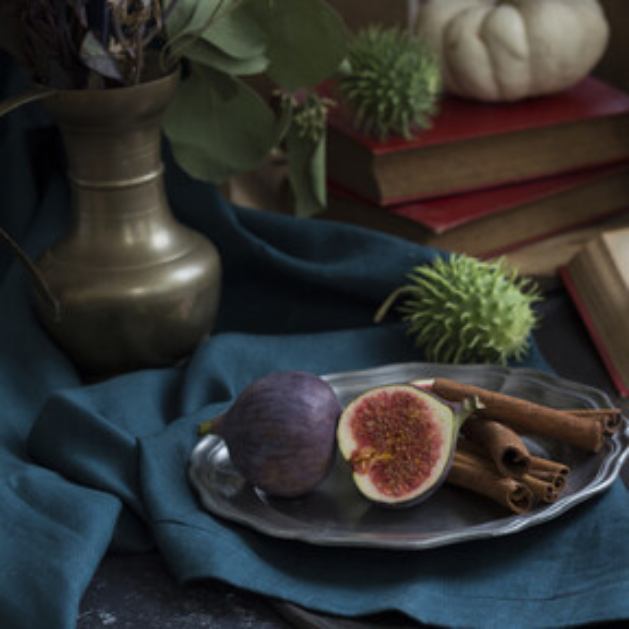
Operator: How wide is the brass vase from the gripper's point of view? No need to be exact.
Robot: About 77 mm.
Operator: Which is the more distant of the red hardcover book at x=499, y=210 and the brass vase?
Robot: The red hardcover book.
Operator: I'd like the real length of the brass vase, please. No need to be exact.
Robot: About 129 mm.
